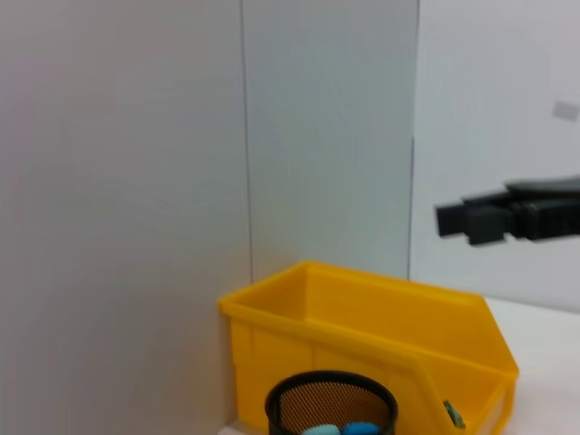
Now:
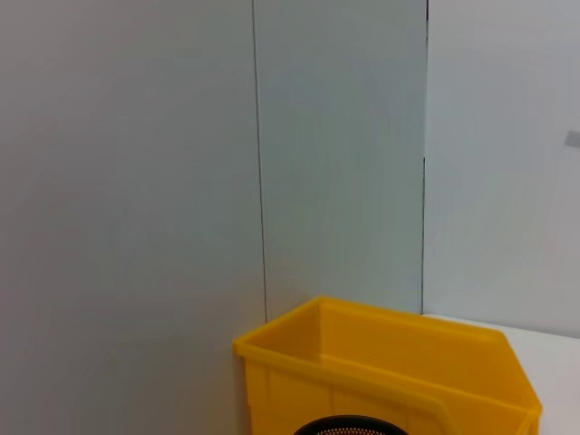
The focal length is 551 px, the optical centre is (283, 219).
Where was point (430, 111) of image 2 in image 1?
[422, 81]
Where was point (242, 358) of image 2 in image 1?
[228, 317]
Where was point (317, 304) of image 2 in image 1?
[304, 267]
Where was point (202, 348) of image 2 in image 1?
[188, 305]
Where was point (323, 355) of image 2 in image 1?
[308, 318]
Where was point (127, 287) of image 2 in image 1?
[113, 241]
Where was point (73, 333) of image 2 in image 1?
[60, 283]
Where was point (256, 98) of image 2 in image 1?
[247, 58]
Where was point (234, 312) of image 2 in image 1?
[220, 271]
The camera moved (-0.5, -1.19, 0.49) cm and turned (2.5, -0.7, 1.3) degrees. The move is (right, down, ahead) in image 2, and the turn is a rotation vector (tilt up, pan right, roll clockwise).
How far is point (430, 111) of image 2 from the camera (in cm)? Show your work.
Match in image 1: (422, 81)
Lens distortion: small
Corrected for the turn = (422, 81) rotated by (-2.5, 0.7, -1.3) degrees = (425, 103)
Shift in y = 103 - 111 = -8 px, too small to triangulate
Depth by eye ~ 78.3 cm
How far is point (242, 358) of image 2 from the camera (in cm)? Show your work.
Match in image 1: (228, 317)
Lens distortion: small
Corrected for the turn = (228, 317) rotated by (-2.5, 0.7, -1.3) degrees = (237, 343)
Shift in y = 343 - 358 = -15 px
Pixels from centre = 343 - 219 = 124 px
Depth = (focal length * move down - pixels from centre * move ahead) / shift = (551 * (-1.19) - 124 * 0.49) / (-15) = (-655.69 - 60.76) / (-15) = -716.45 / (-15) = 47.8 cm
